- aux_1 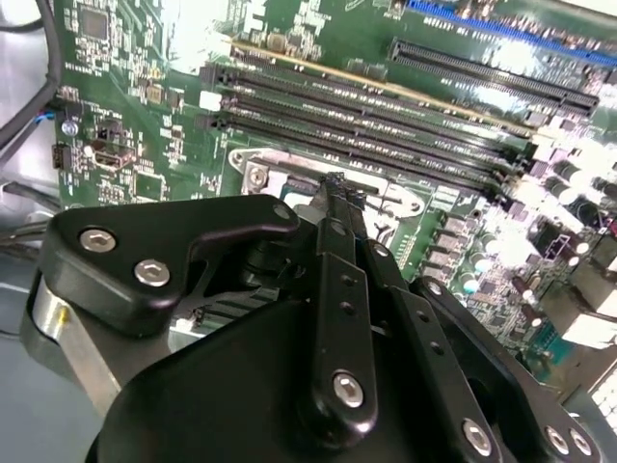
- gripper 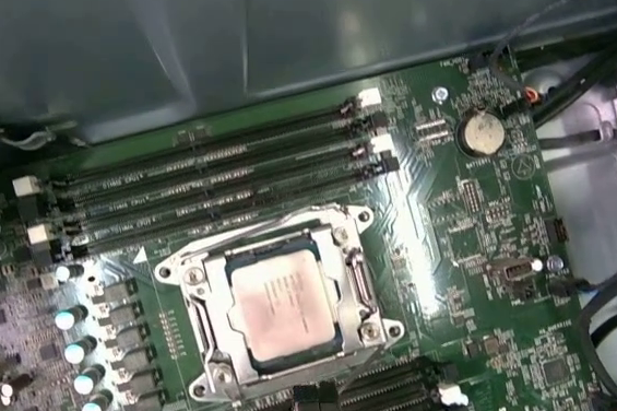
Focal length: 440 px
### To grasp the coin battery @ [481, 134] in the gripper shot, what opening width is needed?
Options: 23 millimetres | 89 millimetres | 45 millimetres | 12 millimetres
23 millimetres

